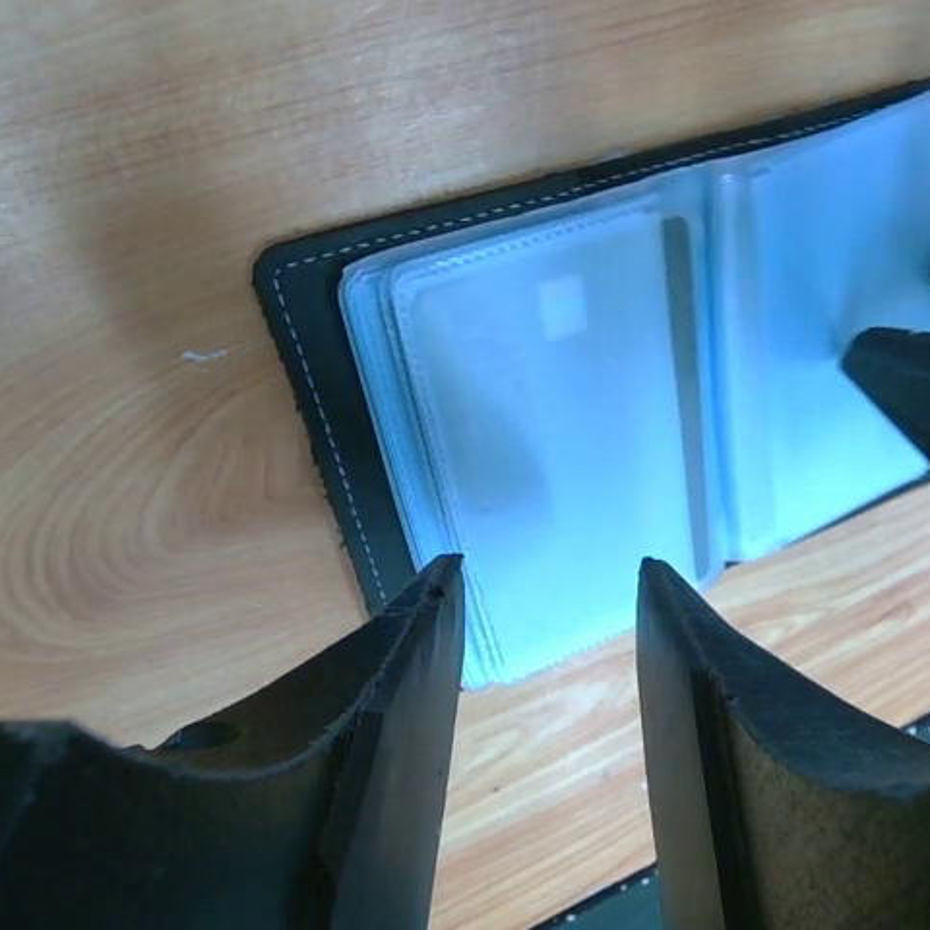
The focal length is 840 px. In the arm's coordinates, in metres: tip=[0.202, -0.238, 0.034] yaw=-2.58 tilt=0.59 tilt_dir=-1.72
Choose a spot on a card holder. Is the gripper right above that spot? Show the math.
Card holder: at (578, 338)
Going straight down, the gripper lands at: (510, 522)
Offset right in the image ≈ 0.013 m
Offset up in the image ≈ 0.036 m
Image right, in the arm's axes = (cos(yaw), sin(yaw)) = (cos(-2.58), sin(-2.58)) = (-0.846, -0.533)
Image up, in the arm's axes = (-sin(yaw), cos(yaw)) = (0.533, -0.846)
Move = offset right × image right + offset up × image up = 0.013 × (-0.846, -0.533) + 0.036 × (0.533, -0.846) = (0.008, -0.037) m
Target = tip + move = (0.202, -0.238) + (0.008, -0.037) = (0.210, -0.275) m
Distance to move = √(0.008² + (-0.037)²) = 0.038 m
Lined up (within 0.02 m)? 0.038 ≥ 0.02, so no
